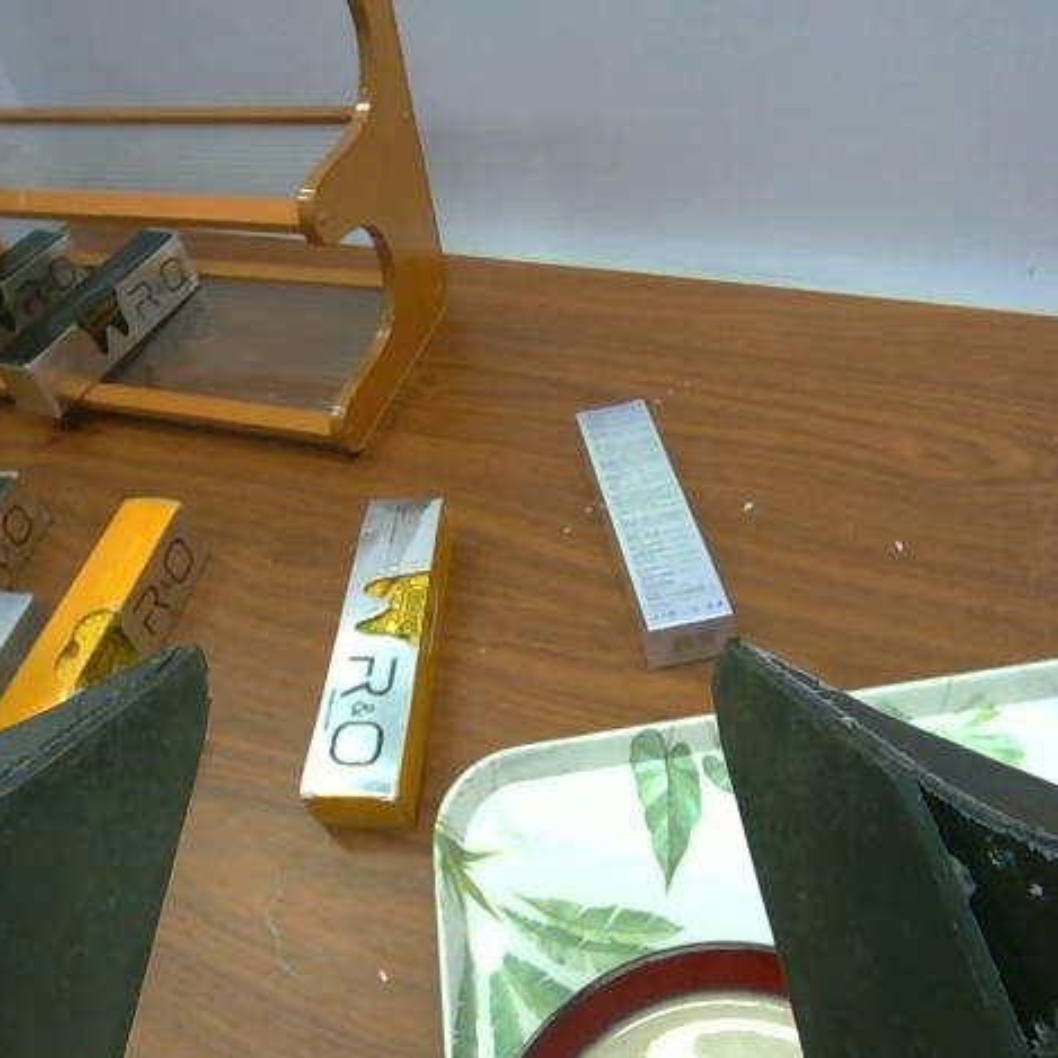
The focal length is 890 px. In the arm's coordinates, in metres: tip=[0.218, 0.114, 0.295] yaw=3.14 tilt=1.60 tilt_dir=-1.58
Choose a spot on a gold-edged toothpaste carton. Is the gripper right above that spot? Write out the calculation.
Gold-edged toothpaste carton: pixel (371, 727)
Spot straight below the gripper: (578, 1039)
Error right in the picture ≈ -0.087 m
Error up in the picture ≈ 0.136 m
Picture right, in the arm's axes = (cos(yaw), sin(yaw)) = (cos(3.14), sin(3.14)) = (-1.000, 0.002)
Picture up, in the arm's axes = (-sin(yaw), cos(yaw)) = (-0.002, -1.000)
Move = error right · picture right + error up · picture up = -0.087 · (-1.000, 0.002) + 0.136 · (-0.002, -1.000) = (0.087, -0.136) m
New position = tip + move = (0.218, 0.114) + (0.087, -0.136) = (0.305, -0.022) m
Distance to move = √(0.087² + (-0.136)²) = 0.161 m
Lined up (within 0.02 m)? 0.161 ≥ 0.02, so no
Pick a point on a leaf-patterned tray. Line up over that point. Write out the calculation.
Leaf-patterned tray: pixel (592, 851)
Spot straight below the gripper: (578, 1039)
Error right in the picture ≈ 0.012 m
Error up in the picture ≈ 0.083 m
Picture right, in the arm's axes = (cos(yaw), sin(yaw)) = (cos(3.14), sin(3.14)) = (-1.000, 0.002)
Picture up, in the arm's axes = (-sin(yaw), cos(yaw)) = (-0.002, -1.000)
Move = error right · picture right + error up · picture up = 0.012 · (-1.000, 0.002) + 0.083 · (-0.002, -1.000) = (-0.012, -0.083) m
New position = tip + move = (0.218, 0.114) + (-0.012, -0.083) = (0.206, 0.031) m
Distance to move = √((-0.012)² + (-0.083)²) = 0.084 m
Lined up already (within 0.02 m)? 0.084 ≥ 0.02, so no
